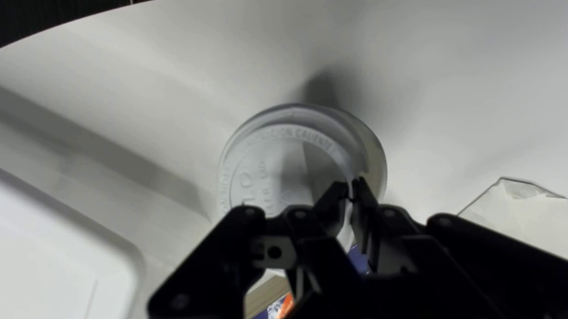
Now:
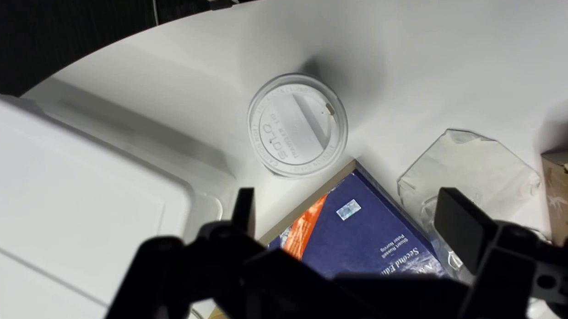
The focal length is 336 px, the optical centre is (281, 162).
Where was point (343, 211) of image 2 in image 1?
hidden
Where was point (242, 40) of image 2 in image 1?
[231, 39]
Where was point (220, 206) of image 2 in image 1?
hidden
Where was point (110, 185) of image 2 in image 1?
[15, 242]
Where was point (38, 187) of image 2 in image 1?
out of view
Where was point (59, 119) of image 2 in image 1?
out of view
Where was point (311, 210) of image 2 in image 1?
hidden
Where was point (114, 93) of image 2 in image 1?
[52, 97]
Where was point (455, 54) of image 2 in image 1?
[522, 78]
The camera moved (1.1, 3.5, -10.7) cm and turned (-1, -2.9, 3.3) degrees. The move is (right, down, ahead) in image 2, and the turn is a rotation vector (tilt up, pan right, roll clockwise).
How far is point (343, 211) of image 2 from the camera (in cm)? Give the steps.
Same point in image 1: hidden, so can't triangulate
Estimated depth ≈ 36.3 cm
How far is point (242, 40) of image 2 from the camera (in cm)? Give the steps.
Same point in image 1: (231, 39)
Lens distortion: small
Without the rotation = (231, 39) rotated by (1, 2.9, -3.3) degrees = (241, 36)
Parallax in y = 36 - 40 = -4 px, too small to triangulate
Estimated depth ≈ 39.6 cm
